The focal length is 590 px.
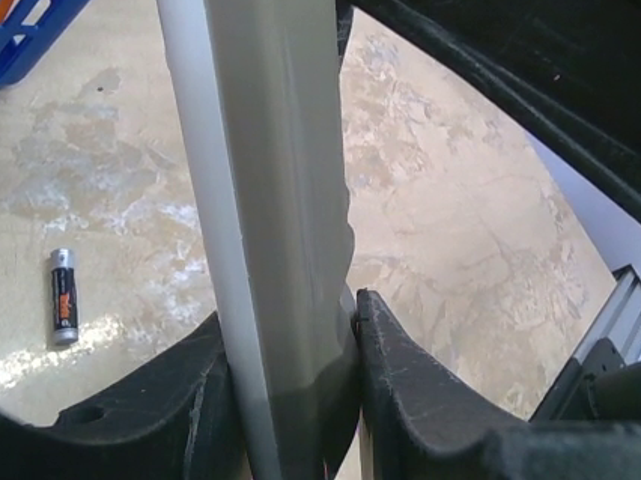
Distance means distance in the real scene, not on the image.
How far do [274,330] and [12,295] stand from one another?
0.204 meters

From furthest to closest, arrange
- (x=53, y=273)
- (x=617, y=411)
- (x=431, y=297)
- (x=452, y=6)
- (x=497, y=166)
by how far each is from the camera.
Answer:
(x=497, y=166) > (x=617, y=411) > (x=431, y=297) > (x=53, y=273) > (x=452, y=6)

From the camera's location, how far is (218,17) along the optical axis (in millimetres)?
68

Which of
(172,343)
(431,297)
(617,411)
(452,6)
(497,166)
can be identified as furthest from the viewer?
(497,166)

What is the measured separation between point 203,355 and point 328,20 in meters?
0.058

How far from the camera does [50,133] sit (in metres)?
0.299

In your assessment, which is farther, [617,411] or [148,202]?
[617,411]

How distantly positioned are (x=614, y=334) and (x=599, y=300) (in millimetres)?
42

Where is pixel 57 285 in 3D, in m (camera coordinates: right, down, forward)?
(-0.115, 0.019, 0.261)

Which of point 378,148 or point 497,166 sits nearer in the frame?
point 378,148

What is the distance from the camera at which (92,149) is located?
310mm

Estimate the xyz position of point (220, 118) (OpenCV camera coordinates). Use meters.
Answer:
(-0.013, -0.016, 0.074)

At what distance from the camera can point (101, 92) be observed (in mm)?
330

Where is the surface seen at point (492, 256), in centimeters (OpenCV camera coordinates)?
(15.8, 1.5, 53.5)

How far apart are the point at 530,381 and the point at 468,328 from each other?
0.078 m

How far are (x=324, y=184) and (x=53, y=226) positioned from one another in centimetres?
22.9

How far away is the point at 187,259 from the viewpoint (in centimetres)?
31.9

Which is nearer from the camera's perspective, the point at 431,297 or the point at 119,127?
the point at 119,127

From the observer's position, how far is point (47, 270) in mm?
268

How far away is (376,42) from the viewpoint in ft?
1.892

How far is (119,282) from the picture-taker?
0.289 metres

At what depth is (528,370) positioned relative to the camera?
0.490 metres
